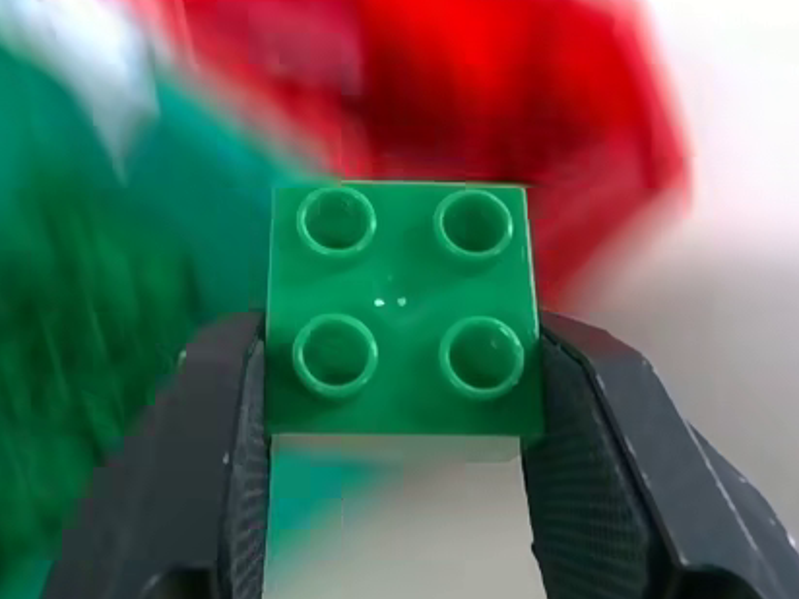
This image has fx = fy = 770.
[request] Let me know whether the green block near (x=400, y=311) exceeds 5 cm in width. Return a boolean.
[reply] False
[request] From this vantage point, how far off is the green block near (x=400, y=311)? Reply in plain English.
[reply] Relative to the camera, the green block near (x=400, y=311) sits at a depth of 9.0 cm.
